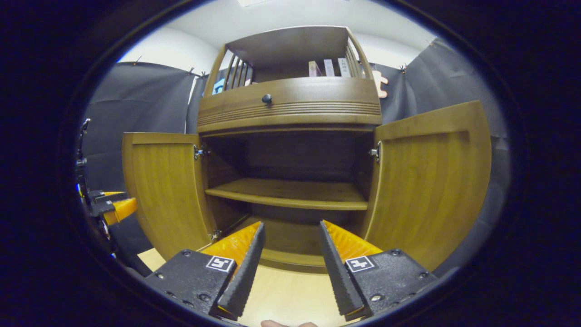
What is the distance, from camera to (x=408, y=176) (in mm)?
187

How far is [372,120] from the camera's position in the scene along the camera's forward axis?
308 millimetres

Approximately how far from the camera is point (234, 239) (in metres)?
0.104

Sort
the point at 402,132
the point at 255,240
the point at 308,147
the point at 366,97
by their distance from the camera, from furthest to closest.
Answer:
the point at 308,147
the point at 366,97
the point at 402,132
the point at 255,240

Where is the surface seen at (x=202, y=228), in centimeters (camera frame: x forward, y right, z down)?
(44.7, -34.9, 27.3)

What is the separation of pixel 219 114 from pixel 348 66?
2.161ft

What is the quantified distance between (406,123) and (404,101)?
45.96 inches

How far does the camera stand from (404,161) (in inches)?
7.95

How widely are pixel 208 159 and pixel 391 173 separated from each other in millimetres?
573

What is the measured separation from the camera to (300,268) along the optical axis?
427 mm

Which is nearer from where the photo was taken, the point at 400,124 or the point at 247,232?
the point at 247,232

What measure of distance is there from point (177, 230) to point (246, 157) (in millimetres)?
538

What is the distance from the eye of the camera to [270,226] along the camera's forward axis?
0.715 meters

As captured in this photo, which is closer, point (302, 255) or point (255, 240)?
point (255, 240)

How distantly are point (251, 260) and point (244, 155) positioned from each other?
0.710 meters

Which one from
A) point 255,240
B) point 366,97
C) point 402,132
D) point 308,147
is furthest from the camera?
point 308,147

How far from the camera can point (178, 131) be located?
1114 millimetres

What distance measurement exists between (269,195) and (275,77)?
2.796 ft

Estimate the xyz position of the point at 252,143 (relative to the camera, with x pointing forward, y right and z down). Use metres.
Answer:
(0.749, -0.210, -0.142)

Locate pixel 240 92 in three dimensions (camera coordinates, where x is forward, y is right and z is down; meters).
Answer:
(0.387, -0.163, -0.268)

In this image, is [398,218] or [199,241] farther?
[199,241]

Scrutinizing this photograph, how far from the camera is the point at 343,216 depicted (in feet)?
2.303

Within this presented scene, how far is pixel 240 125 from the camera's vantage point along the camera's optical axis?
387 millimetres
